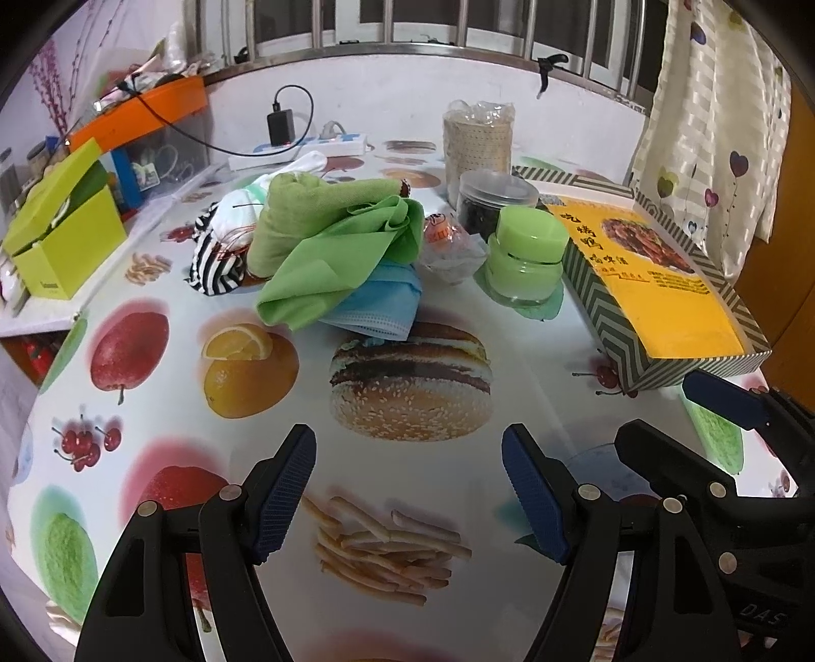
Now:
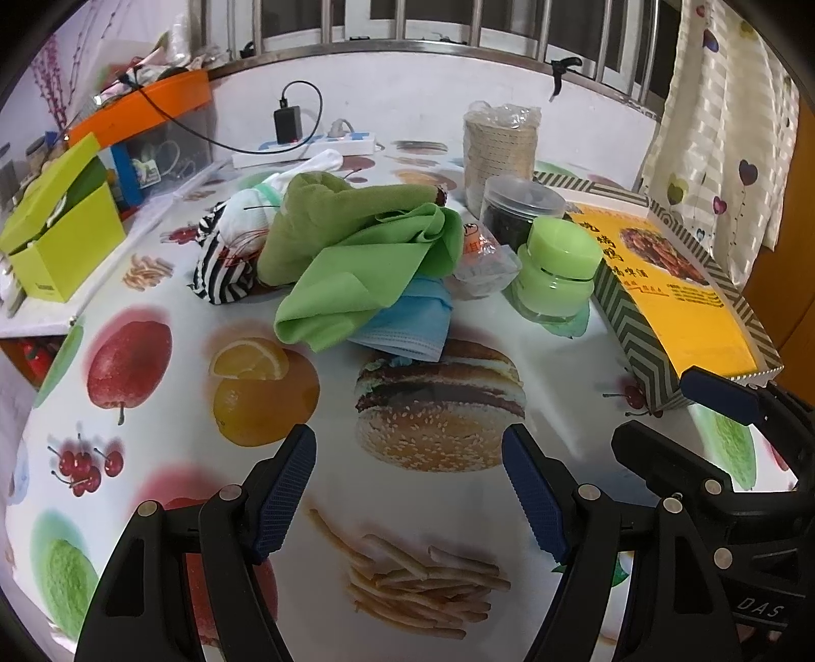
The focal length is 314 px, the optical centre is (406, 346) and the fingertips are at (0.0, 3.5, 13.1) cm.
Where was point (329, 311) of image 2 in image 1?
[303, 293]
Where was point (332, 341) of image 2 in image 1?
[307, 321]
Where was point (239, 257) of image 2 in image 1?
[230, 251]
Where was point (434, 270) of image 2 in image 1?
[403, 257]
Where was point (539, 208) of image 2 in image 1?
[512, 198]
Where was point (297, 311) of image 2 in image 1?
[274, 293]
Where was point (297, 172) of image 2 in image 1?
[281, 172]
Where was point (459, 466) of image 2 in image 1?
[424, 436]
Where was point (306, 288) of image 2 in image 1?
[285, 275]
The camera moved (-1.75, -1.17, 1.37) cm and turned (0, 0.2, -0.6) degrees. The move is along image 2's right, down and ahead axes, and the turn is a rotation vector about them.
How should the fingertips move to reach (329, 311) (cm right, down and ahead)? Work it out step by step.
Same point in image 1: (303, 293)
Lens distortion: too large to triangulate
Estimated depth ≈ 13.8 cm
Right of the camera = (x - centre x) × depth / focal length = (329 - 406) × 13.8 / 314 = -3.4 cm
Down from the camera = (y - centre y) × depth / focal length = (311 - 346) × 13.8 / 314 = -1.5 cm
Offset = (right, down, depth) - fingertips = (-3.4, -1.5, 13.8) - (0.0, 3.5, 13.1) = (-3.4, -5.0, 0.7) cm
Is that point where the fingertips would close? no
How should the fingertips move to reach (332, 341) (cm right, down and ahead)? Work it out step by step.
Same point in image 1: (307, 321)
Lens distortion: too large to triangulate
Estimated depth ≈ 14.6 cm
Right of the camera = (x - centre x) × depth / focal length = (332 - 406) × 14.6 / 314 = -3.4 cm
Down from the camera = (y - centre y) × depth / focal length = (341 - 346) × 14.6 / 314 = -0.2 cm
Offset = (right, down, depth) - fingertips = (-3.4, -0.2, 14.6) - (0.0, 3.5, 13.1) = (-3.4, -3.7, 1.5) cm
Is that point where the fingertips would close? no
